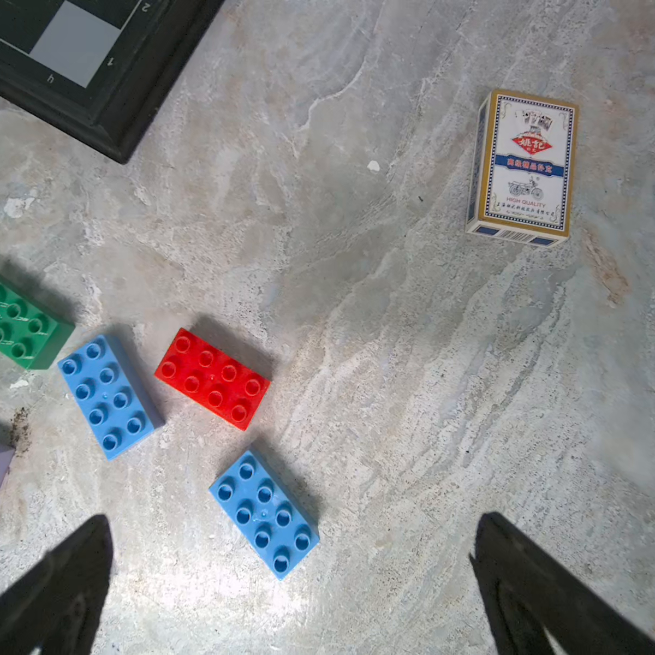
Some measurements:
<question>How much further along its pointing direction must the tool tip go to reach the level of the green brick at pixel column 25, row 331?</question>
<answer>13.2 centimeters.</answer>
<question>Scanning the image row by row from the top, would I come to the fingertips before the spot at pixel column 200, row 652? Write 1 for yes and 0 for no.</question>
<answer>1.</answer>
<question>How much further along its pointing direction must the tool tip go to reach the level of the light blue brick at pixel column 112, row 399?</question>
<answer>10.8 centimeters.</answer>
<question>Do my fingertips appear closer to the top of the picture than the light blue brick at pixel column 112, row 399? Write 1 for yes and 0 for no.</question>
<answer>0.</answer>
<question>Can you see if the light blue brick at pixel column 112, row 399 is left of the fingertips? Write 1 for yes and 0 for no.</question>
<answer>1</answer>
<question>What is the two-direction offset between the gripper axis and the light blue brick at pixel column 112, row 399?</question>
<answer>Left: 10.3 centimeters, down: 4.3 centimeters.</answer>
